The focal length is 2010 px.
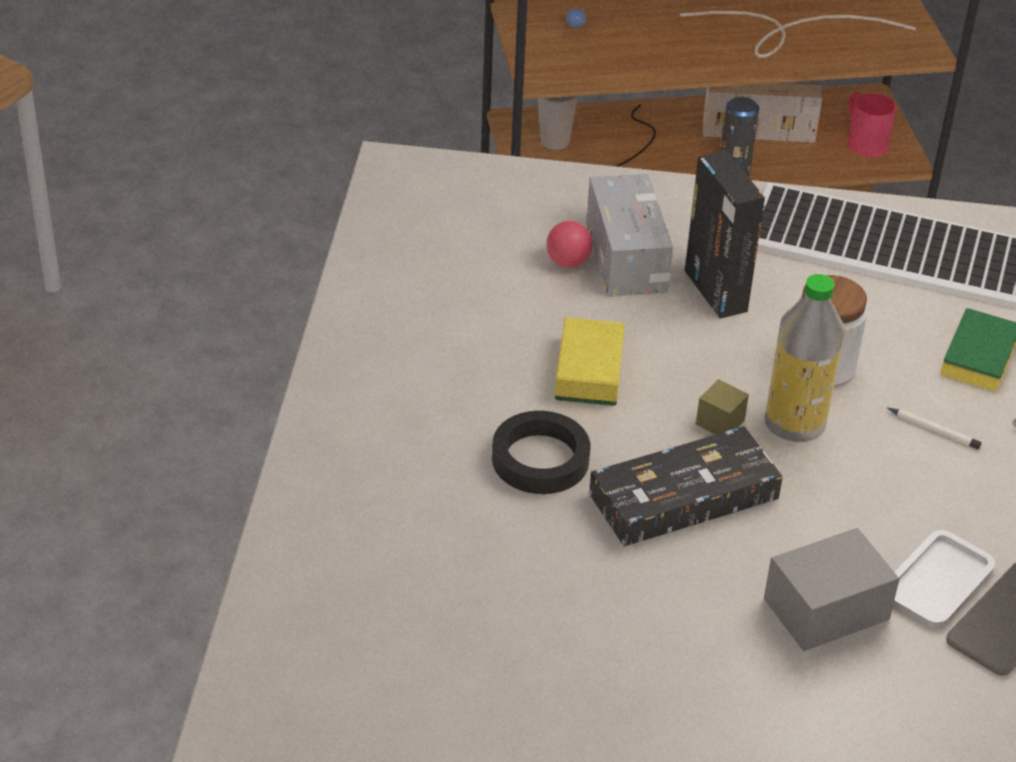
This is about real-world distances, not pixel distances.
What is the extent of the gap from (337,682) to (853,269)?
883mm

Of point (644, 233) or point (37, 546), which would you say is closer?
point (644, 233)

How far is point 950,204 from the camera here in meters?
2.571

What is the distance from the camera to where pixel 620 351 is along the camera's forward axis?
2282 millimetres

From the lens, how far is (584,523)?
2128 millimetres

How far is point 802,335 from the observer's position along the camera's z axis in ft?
7.019

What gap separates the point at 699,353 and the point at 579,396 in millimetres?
170

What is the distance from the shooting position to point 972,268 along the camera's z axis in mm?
2447

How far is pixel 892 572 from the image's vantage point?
6.575 feet

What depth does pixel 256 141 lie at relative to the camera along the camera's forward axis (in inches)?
158.97

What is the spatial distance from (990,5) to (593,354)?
2592 millimetres

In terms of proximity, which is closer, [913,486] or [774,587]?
[774,587]

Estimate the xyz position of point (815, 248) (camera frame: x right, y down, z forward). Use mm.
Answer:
(377, -163, 2466)

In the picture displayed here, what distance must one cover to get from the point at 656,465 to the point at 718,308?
1.010 ft

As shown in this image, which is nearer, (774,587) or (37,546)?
(774,587)

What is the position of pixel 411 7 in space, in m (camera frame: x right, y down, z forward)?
(-0.214, -0.826, 4.434)

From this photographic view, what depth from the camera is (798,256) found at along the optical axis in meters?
2.469
